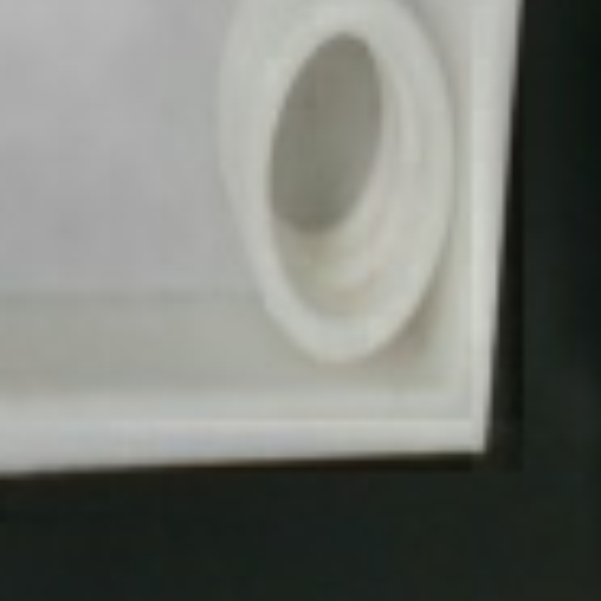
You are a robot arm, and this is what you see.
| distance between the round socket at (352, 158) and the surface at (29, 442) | 6.2 cm. |
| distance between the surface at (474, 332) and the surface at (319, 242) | 2.8 cm. |
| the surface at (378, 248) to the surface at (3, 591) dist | 7.4 cm. |
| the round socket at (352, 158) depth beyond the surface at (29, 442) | 3.0 cm. |
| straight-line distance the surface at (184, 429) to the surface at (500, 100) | 5.6 cm. |
